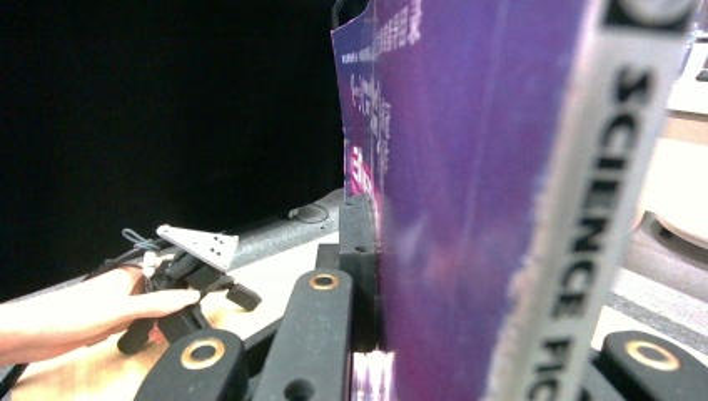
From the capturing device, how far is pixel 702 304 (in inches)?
50.44

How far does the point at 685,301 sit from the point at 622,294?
0.649 feet

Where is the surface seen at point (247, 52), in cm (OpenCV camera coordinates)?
(-37.6, -53.1, 129.9)

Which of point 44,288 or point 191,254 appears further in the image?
point 44,288

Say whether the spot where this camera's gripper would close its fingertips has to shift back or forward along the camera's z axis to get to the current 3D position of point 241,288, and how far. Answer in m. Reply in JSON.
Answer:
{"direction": "forward", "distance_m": 0.331}

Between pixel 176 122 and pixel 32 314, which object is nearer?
pixel 32 314

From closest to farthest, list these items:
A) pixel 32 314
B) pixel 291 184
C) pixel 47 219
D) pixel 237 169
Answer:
1. pixel 32 314
2. pixel 47 219
3. pixel 237 169
4. pixel 291 184

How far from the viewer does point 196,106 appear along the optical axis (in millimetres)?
1261

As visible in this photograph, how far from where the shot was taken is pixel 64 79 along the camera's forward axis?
0.996 metres

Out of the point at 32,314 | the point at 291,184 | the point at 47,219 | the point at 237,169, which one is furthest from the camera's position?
the point at 291,184

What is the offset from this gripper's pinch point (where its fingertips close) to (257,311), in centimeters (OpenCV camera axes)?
(-12.9, 13.4, 34.6)

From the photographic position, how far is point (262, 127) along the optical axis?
146.7 cm

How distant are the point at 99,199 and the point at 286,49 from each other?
84.2cm

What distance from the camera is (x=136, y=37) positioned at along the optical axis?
106.2 centimetres

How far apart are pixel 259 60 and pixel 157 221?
0.709 meters

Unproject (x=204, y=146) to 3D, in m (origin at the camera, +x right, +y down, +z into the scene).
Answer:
(-0.551, -0.202, 1.346)

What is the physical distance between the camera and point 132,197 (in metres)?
1.258

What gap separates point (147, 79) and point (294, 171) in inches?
27.66

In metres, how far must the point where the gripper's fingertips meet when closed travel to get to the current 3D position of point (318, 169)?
1.651

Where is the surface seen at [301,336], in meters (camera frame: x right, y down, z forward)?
(-0.009, 0.023, 0.062)

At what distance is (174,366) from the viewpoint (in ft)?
0.188

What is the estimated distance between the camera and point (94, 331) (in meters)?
0.330

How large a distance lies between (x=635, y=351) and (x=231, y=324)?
1.453ft

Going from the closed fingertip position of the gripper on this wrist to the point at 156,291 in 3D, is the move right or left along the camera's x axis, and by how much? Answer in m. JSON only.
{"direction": "left", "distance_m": 0.198}

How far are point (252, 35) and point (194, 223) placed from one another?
2.447 feet

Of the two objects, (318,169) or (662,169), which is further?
(318,169)

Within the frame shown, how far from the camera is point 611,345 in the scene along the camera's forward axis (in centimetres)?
6.2
